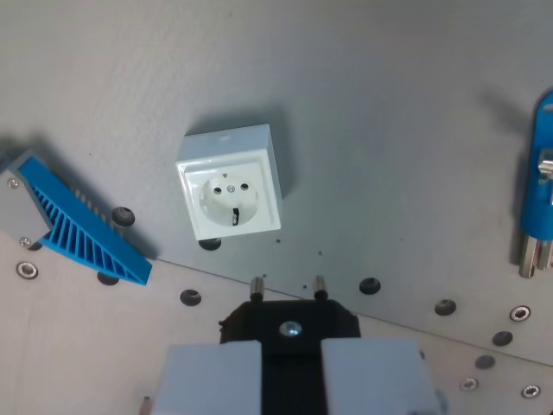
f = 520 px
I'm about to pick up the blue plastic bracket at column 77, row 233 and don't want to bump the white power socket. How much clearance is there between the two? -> ~6.6 centimetres
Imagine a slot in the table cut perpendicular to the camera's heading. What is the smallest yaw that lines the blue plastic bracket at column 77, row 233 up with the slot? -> ~51 deg
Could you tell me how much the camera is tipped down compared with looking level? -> ~61 deg
